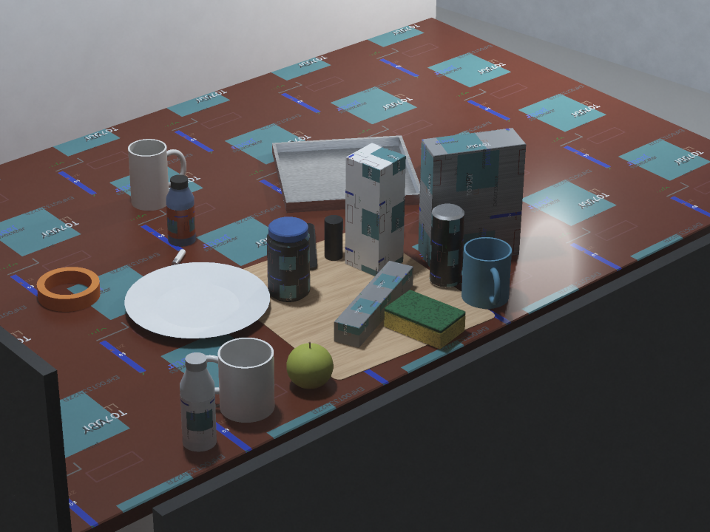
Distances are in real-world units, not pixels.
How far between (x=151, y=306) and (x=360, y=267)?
358 mm

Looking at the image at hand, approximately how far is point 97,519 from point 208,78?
1.351 meters

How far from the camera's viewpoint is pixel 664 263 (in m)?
2.623

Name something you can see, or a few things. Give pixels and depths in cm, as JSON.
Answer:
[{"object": "box", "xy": [474, 185], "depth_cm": 294.9}, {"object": "bottle", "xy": [180, 213], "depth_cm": 302.7}]

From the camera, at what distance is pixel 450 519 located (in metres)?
2.510

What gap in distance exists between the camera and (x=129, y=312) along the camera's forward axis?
2844 millimetres

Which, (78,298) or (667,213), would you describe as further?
(667,213)

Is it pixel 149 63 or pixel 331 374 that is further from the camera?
pixel 149 63

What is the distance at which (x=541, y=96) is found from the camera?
11.772 ft

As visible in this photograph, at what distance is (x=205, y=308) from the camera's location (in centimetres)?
287.9

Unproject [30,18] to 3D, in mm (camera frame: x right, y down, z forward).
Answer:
(-583, -446, 3231)

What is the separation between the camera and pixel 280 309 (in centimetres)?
288.7

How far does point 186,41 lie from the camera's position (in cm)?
349.5

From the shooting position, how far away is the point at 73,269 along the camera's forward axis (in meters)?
2.945

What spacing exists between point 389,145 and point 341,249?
43.0 centimetres

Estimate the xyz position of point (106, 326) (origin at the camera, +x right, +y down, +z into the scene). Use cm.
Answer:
(-39.2, 9.5, 284.2)

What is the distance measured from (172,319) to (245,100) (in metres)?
0.826

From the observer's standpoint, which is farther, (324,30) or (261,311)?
(324,30)
